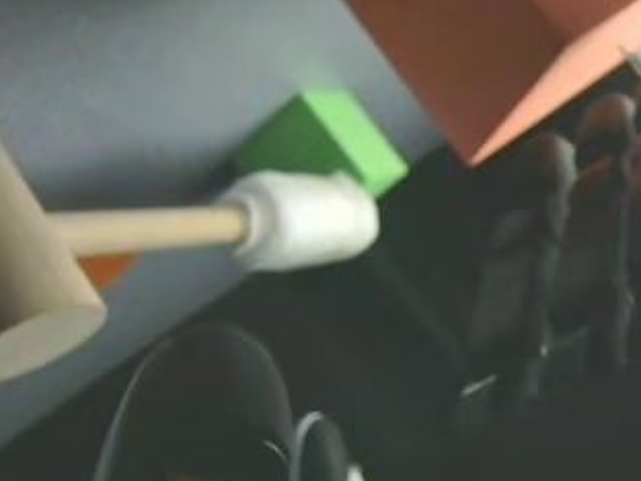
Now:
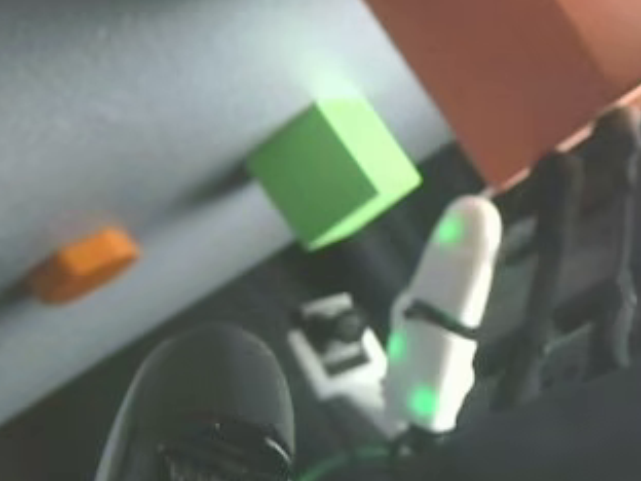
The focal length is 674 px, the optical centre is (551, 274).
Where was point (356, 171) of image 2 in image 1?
[344, 162]
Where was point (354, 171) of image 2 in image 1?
[342, 162]
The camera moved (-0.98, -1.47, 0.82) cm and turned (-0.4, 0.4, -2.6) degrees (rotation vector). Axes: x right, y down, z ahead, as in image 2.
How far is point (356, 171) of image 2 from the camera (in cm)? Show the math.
In image 1: (344, 162)
Lens distortion: small
Corrected for the turn = (344, 162) rotated by (0.4, -0.4, 2.6) degrees = (344, 147)
Shift in y = 147 - 171 = -24 px
Pixels from centre = 147 - 274 = -127 px
Depth = (focal length · move down - pixels from centre · move ahead) / shift = (674 · (-1.47) - (-127) · 0.82) / (-24) = (-990.78 - (-104.14)) / (-24) = -886.64 / (-24) = 36.9 cm
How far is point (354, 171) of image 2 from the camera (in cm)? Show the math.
In image 1: (342, 162)
Lens distortion: small
Corrected for the turn = (342, 162) rotated by (0.4, -0.4, 2.6) degrees = (342, 147)
Shift in y = 147 - 171 = -24 px
Pixels from centre = 147 - 274 = -127 px
Depth = (focal length · move down - pixels from centre · move ahead) / shift = (674 · (-1.47) - (-127) · 0.82) / (-24) = (-990.78 - (-104.14)) / (-24) = -886.64 / (-24) = 36.9 cm
